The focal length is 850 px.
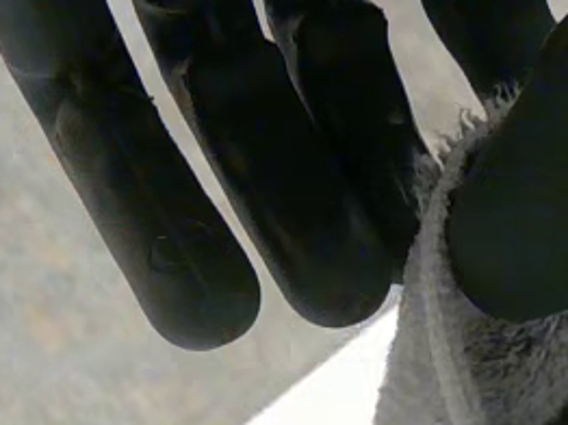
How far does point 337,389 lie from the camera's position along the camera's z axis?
2.010 feet

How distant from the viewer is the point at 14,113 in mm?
665

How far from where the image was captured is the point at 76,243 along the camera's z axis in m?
0.67

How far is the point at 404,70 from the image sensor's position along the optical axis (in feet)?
2.35

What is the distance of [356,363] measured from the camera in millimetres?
634

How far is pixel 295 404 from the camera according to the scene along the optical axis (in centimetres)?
64.0

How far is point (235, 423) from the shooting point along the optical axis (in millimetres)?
677

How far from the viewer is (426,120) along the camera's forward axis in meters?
0.72

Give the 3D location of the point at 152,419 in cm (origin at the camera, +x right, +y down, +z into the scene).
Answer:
(-10.1, 16.1, 67.1)

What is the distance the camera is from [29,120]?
0.67 meters
